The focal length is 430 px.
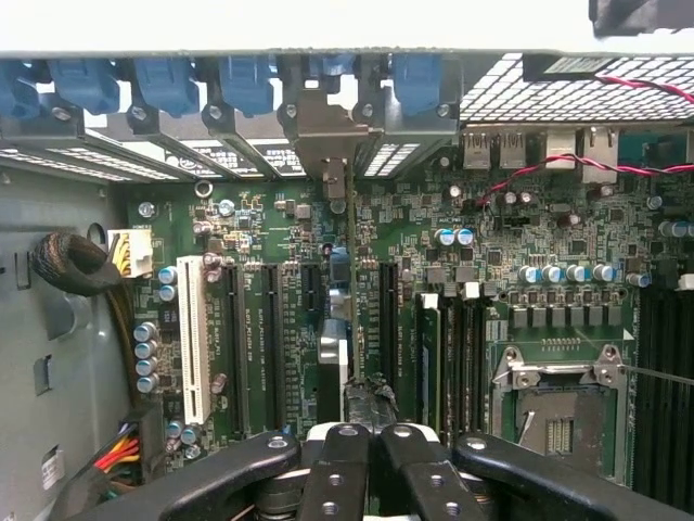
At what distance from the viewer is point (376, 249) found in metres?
0.23

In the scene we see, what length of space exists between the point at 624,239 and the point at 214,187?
0.22m

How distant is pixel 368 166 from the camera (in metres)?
0.18

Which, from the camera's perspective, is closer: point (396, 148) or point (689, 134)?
point (396, 148)

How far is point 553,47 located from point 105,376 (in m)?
0.23

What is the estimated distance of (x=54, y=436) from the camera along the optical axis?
0.17 m

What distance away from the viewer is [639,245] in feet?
0.76

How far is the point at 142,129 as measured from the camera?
0.378ft

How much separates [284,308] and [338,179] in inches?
3.70

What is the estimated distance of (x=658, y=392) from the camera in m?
0.24

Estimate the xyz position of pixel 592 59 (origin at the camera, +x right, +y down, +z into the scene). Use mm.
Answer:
(46, -38, 79)

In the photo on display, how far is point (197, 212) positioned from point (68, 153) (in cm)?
8.9

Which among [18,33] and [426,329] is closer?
[18,33]

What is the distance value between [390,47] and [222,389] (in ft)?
0.66

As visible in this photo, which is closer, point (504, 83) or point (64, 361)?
point (504, 83)

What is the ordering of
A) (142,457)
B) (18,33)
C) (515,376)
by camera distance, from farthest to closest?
(515,376) → (142,457) → (18,33)

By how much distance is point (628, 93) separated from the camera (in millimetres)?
149

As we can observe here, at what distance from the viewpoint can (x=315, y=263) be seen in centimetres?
22.3

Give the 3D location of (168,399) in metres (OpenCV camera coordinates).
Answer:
(-0.095, 0.072, 0.228)

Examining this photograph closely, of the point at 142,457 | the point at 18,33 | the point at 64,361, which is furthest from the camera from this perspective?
the point at 142,457

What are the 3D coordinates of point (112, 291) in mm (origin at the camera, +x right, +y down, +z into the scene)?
(-116, 13, 211)

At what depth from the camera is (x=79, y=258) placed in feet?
0.57

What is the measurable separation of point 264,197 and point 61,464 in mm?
149
